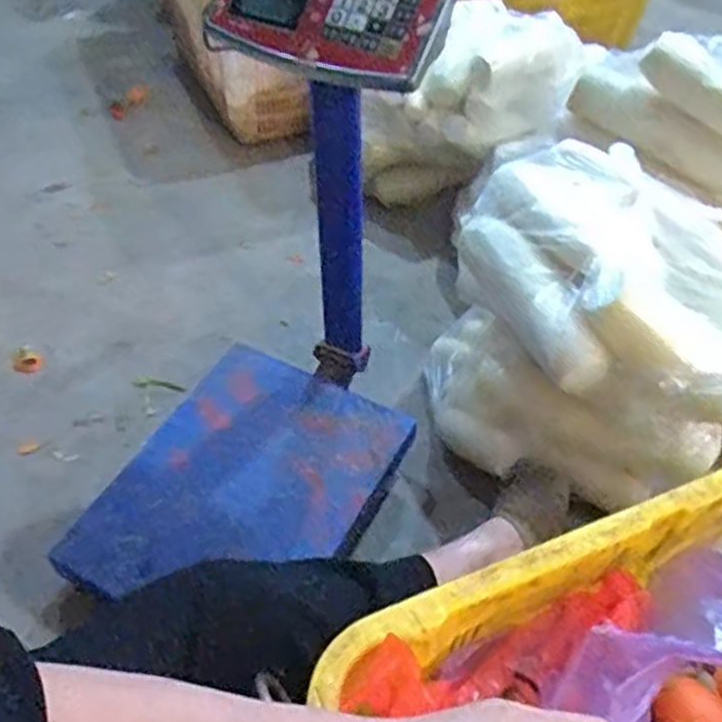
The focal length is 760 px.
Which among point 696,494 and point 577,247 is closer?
point 696,494

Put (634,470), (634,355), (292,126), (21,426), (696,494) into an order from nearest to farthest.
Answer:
(696,494) < (634,355) < (634,470) < (21,426) < (292,126)

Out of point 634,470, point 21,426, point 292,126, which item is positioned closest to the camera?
point 634,470

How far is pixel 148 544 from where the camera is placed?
2.968ft

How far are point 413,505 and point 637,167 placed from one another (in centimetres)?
55.1

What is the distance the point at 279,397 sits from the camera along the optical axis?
1.055m

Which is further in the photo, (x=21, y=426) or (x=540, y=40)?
(x=540, y=40)

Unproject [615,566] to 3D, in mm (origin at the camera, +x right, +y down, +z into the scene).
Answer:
(215, 174, 658)

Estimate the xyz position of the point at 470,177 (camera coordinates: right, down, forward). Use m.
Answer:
(0.198, -0.335, 1.393)

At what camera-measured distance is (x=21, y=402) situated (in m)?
1.123

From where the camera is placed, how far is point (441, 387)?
114.4 centimetres

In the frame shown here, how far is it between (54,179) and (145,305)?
1.615 feet

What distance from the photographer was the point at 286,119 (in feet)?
5.274

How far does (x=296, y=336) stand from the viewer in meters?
1.251

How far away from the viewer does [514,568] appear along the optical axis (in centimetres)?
59.1

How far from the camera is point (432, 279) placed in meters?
1.373

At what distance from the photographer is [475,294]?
1.060 metres

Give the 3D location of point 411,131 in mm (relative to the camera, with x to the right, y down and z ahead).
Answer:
(90, -412, 1367)

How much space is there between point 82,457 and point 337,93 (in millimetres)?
632

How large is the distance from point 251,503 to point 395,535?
0.768ft

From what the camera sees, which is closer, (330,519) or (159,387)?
(330,519)

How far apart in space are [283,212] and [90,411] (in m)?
0.606

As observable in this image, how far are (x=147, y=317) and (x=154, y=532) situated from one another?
48.8 cm
